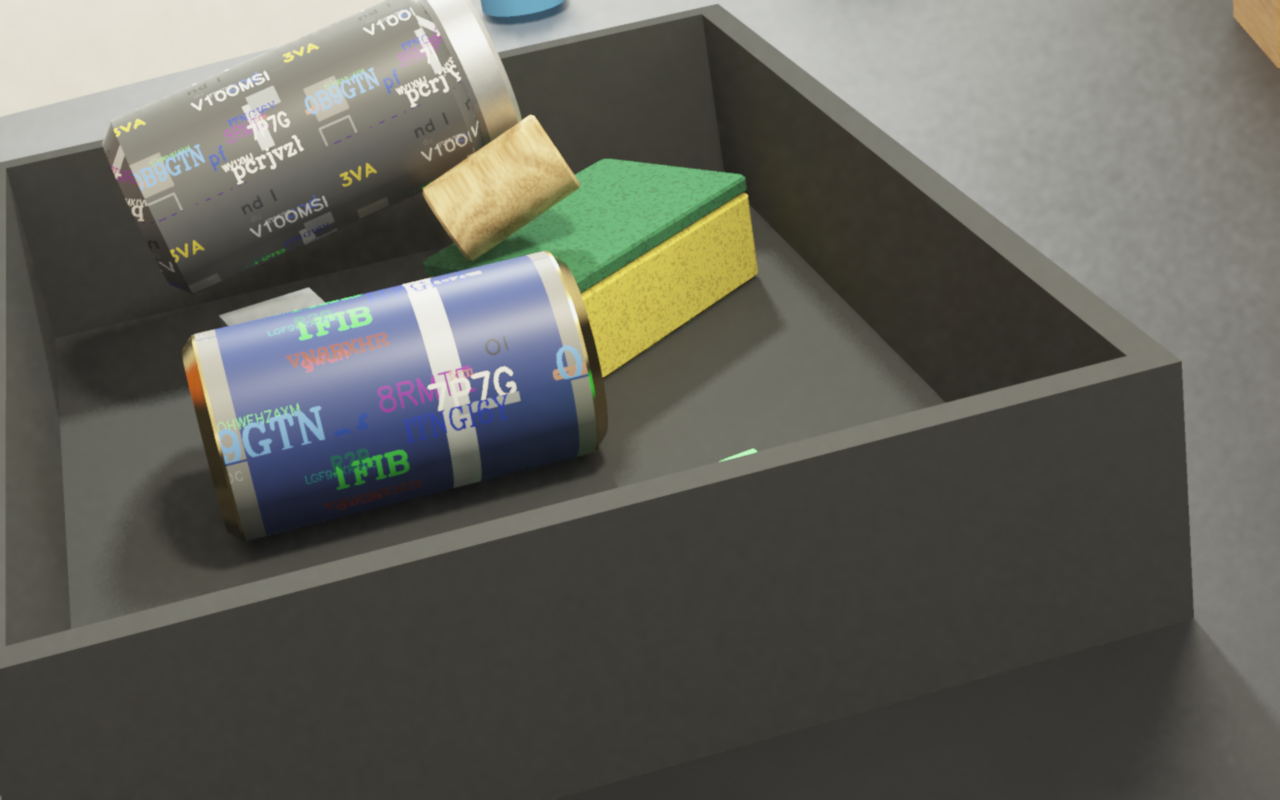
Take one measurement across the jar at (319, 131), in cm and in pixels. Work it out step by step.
True size: about 13.4 cm
Edges: (134, 215), (496, 53)
Size in pixels = sqrt((496 - 134)^2 + (215 - 53)^2) = 397 px
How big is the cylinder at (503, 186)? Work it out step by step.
True size: about 4.6 cm
Edges: (444, 227), (556, 150)
Size in pixels = sqrt((556 - 444)^2 + (227 - 150)^2) = 136 px
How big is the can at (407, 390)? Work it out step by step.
True size: about 12.1 cm
Edges: (203, 441), (594, 344)
Size in pixels = sqrt((594 - 203)^2 + (441 - 344)^2) = 403 px
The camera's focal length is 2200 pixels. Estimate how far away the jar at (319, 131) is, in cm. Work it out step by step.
Depth = focal length * true size / size in pixels = 2200 * 13.4 / 397 = 74.3 cm
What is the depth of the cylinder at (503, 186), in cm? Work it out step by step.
Depth = focal length * true size / size in pixels = 2200 * 4.6 / 136 = 74.4 cm
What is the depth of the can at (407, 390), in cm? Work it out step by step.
Depth = focal length * true size / size in pixels = 2200 * 12.1 / 403 = 66.1 cm
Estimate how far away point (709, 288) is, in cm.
79.6
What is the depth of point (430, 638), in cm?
52.0
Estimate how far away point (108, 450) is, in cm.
76.8
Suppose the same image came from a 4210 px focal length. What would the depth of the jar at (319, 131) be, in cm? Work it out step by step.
Depth = focal length * true size / size in pixels = 4210 * 13.4 / 397 = 142.1 cm
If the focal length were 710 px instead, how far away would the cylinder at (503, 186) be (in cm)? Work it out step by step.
Depth = focal length * true size / size in pixels = 710 * 4.6 / 136 = 24.0 cm
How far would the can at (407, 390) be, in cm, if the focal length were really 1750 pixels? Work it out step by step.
Depth = focal length * true size / size in pixels = 1750 * 12.1 / 403 = 52.5 cm
